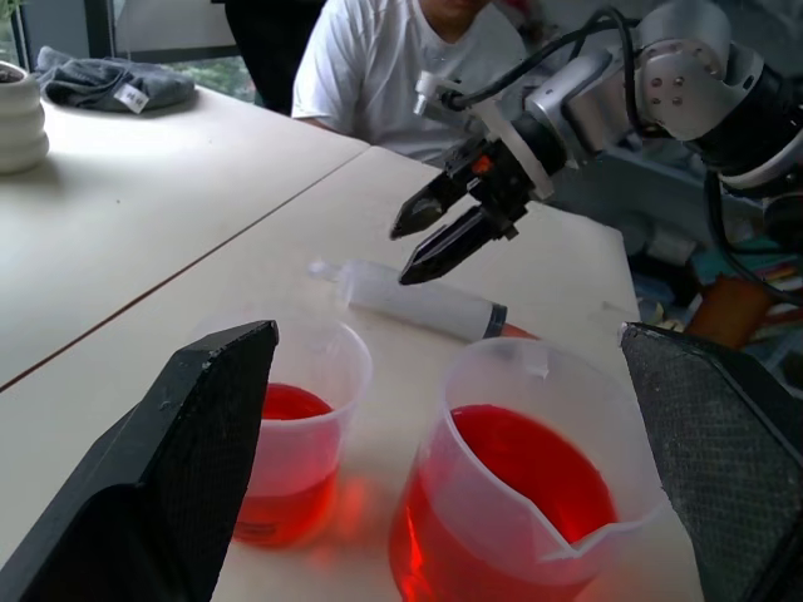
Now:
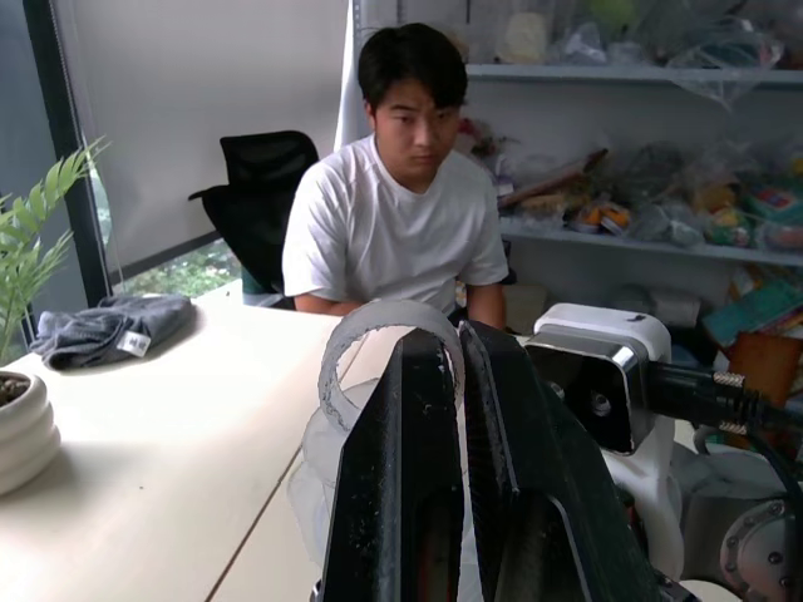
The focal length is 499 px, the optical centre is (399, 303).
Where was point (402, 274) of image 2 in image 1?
[412, 124]
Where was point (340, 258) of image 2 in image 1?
[353, 91]
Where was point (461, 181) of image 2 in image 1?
[494, 41]
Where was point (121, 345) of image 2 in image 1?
[118, 95]
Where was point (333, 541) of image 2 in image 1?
on the gripper
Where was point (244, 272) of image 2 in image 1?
[256, 95]
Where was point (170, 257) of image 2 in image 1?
[182, 59]
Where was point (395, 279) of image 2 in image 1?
[404, 128]
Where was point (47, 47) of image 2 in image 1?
out of view
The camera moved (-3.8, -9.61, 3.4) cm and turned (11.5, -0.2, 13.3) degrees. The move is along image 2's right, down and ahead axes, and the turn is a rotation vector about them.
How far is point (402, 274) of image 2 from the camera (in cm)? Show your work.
Match in image 1: (412, 124)
Lens distortion: small
With the camera's turn undone = (412, 124) rotated by (-11.5, 0.2, -13.3) degrees = (385, 231)
Parallax in y = 231 − 274 = -43 px
Pixels from centre = 231 − 303 = -72 px
Depth = (focal length × move down − pixels from centre × move ahead) ÷ parallax = (499 × (-9.61) − (-72) × 3.4) ÷ (-43) = (-4795.39 − (-244.8)) ÷ (-43) = -4550.59 ÷ (-43) = 105.8 cm
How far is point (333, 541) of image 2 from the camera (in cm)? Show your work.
Match in image 1: it moves with the camera, so can't triangulate
Estimated depth ≈ 5.8 cm
